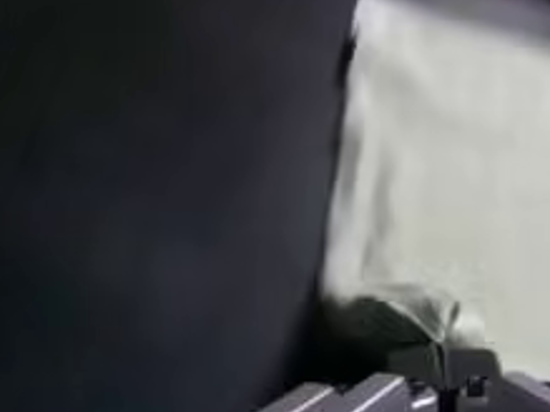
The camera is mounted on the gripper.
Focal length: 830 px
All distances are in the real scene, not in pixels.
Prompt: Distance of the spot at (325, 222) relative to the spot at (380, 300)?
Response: Around 6.8 centimetres

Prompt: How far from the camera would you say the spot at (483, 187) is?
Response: Around 42.5 centimetres

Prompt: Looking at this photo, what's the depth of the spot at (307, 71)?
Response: Around 49.1 centimetres

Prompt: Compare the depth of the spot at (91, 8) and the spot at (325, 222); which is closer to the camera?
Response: The spot at (325, 222)

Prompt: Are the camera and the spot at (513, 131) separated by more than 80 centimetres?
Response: No

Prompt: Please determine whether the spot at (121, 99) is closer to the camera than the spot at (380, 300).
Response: No

